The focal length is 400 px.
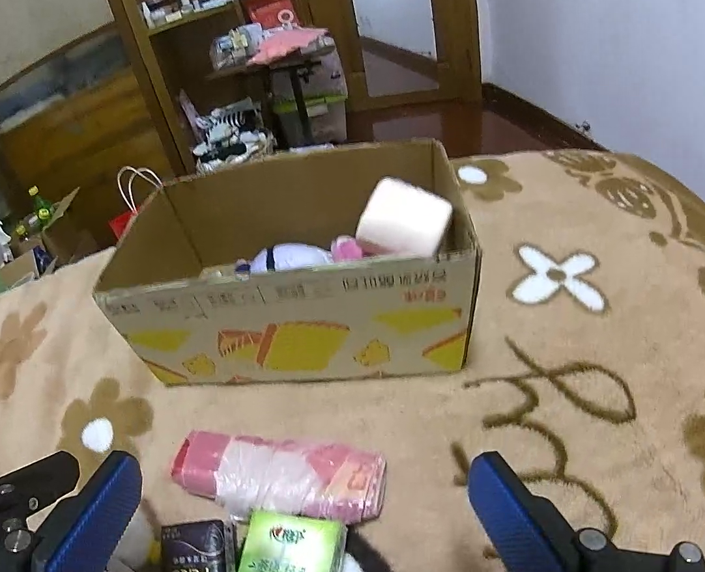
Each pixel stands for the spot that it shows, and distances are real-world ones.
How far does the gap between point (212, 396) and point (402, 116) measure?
6.308 feet

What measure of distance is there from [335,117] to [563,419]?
60.44 inches

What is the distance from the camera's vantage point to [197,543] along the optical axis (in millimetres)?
188

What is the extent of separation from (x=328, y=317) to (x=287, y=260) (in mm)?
89

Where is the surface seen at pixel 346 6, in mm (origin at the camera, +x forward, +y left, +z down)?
(1556, -18, -1323)

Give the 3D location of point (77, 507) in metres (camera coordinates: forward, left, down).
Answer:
(0.064, 0.061, 0.048)

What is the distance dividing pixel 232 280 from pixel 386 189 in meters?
0.111

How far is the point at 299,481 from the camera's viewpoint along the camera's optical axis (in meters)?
0.211

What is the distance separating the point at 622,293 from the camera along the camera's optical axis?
29.9 cm

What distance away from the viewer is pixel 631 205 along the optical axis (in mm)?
400

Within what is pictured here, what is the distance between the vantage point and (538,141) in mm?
1635

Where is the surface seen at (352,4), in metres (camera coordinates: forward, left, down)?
(1.557, -0.045, -1.332)

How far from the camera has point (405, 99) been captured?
197.5cm

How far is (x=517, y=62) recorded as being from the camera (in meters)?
1.666

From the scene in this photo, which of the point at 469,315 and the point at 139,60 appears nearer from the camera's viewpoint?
the point at 469,315

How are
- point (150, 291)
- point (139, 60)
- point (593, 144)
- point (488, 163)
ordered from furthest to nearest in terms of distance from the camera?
1. point (593, 144)
2. point (139, 60)
3. point (488, 163)
4. point (150, 291)

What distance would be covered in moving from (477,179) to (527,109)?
1.657 meters

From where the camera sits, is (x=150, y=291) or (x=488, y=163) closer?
(x=150, y=291)

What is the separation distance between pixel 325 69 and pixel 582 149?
3.579 ft

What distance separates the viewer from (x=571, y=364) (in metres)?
0.261

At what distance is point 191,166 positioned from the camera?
1.289 meters

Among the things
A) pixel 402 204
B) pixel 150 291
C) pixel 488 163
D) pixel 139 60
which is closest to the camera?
pixel 150 291

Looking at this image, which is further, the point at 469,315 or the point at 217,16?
the point at 217,16
